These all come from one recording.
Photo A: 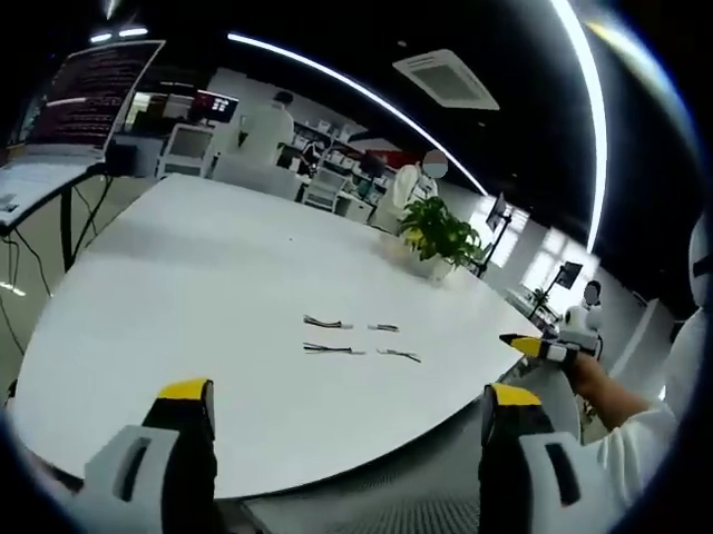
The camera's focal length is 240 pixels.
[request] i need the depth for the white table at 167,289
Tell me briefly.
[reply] About 0.26 m from the camera.
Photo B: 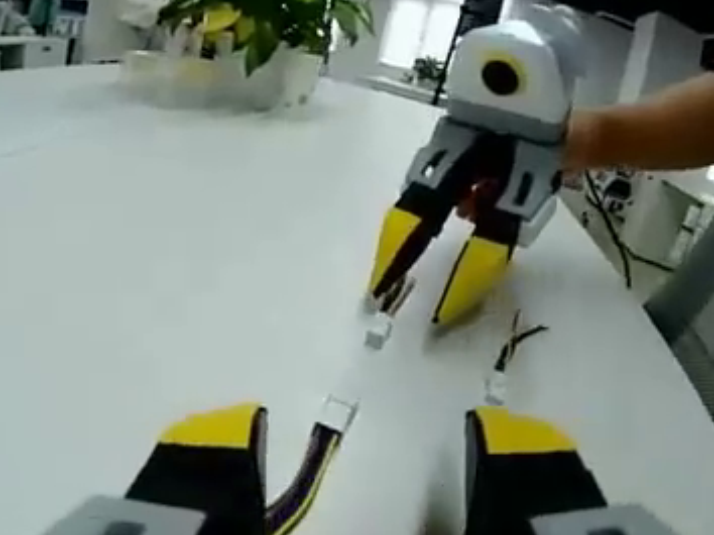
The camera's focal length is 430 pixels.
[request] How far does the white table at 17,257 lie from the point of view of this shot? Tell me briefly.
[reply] About 0.18 m from the camera.
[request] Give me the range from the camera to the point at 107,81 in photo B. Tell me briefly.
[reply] Roughly 0.68 m from the viewpoint.
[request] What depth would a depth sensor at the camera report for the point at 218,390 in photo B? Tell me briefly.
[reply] Depth: 0.15 m.
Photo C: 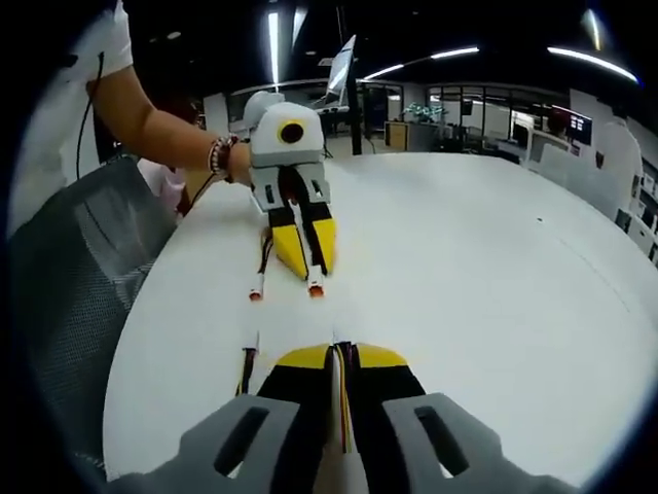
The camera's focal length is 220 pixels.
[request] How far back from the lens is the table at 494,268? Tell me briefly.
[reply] Close to 0.17 m.
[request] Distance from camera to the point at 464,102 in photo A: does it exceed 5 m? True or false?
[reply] False.
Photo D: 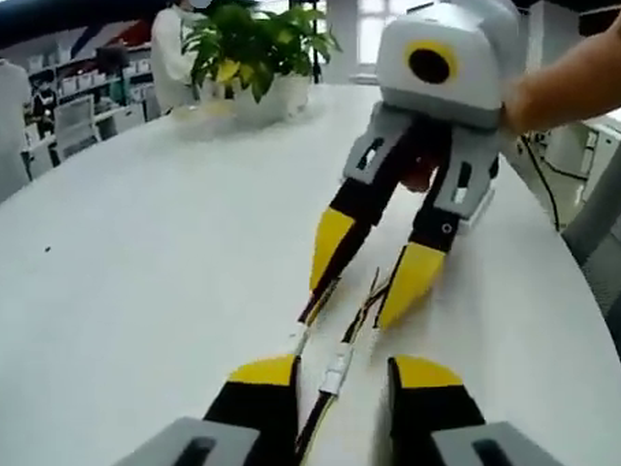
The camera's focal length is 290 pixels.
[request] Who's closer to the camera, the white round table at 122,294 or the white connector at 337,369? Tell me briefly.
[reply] The white connector is closer.
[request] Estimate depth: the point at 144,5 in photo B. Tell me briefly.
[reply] About 1.09 m.
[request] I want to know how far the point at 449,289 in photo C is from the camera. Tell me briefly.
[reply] I'd say 0.16 m.
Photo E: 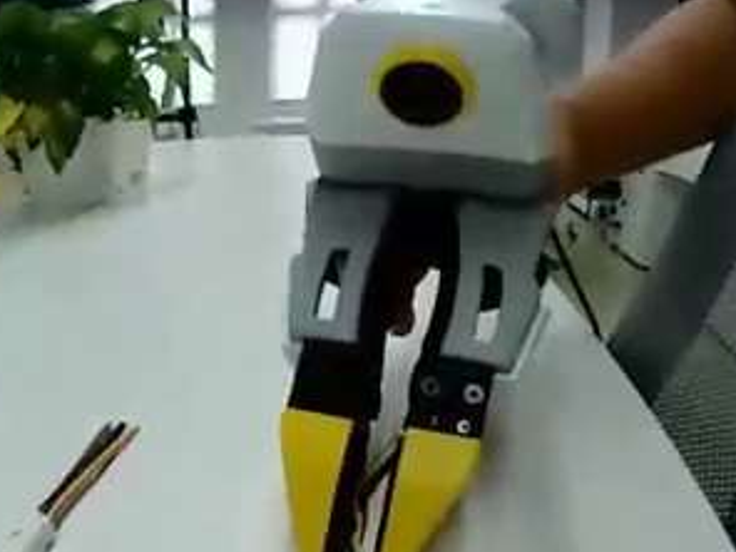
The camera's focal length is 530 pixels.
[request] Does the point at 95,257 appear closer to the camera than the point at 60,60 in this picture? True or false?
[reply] True.
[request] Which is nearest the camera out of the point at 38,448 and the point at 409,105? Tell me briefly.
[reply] The point at 409,105 is closer.
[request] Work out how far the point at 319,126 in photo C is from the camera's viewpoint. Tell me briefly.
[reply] Somewhere near 0.19 m.
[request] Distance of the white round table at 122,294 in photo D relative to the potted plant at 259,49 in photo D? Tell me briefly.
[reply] approx 0.57 m
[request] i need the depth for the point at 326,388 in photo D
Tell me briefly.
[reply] The camera is 0.14 m from the point at 326,388 in photo D.
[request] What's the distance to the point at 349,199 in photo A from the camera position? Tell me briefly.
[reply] Around 3.54 m.
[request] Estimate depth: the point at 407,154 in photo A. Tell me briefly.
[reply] I'd say 5.48 m.
